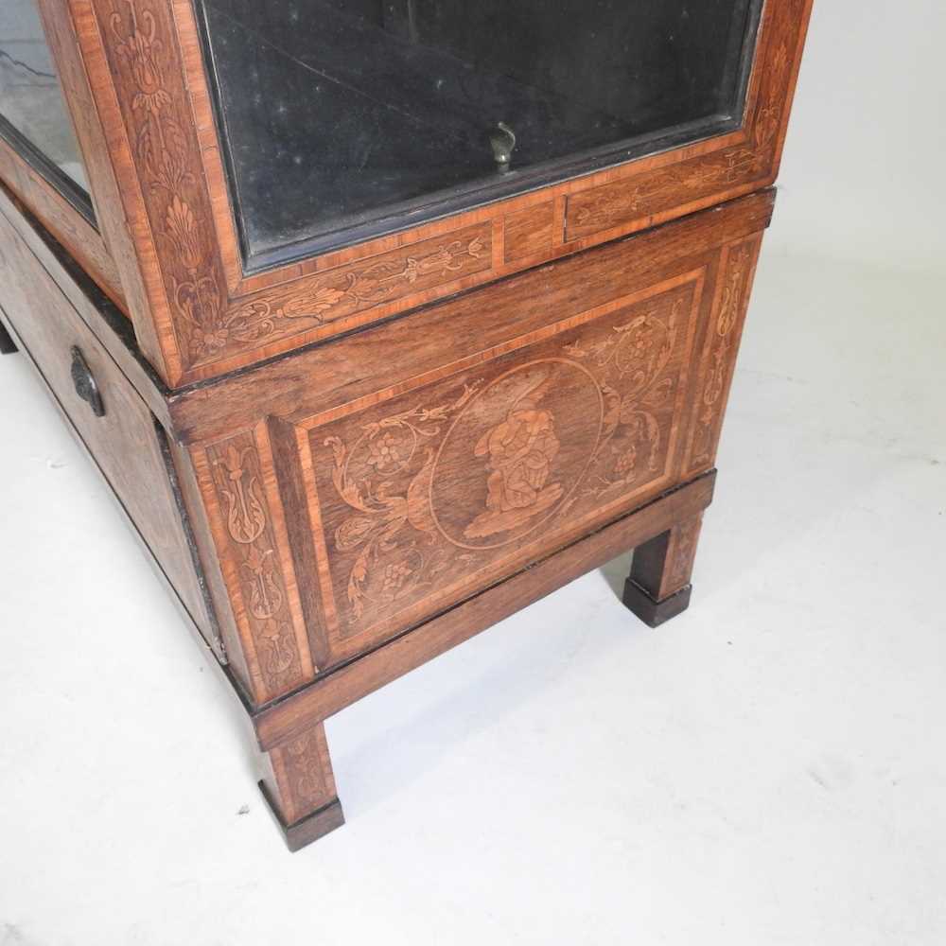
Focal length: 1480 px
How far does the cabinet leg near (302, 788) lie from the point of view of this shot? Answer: Approximately 1138 millimeters.
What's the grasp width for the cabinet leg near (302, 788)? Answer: Approximately 56 millimeters.
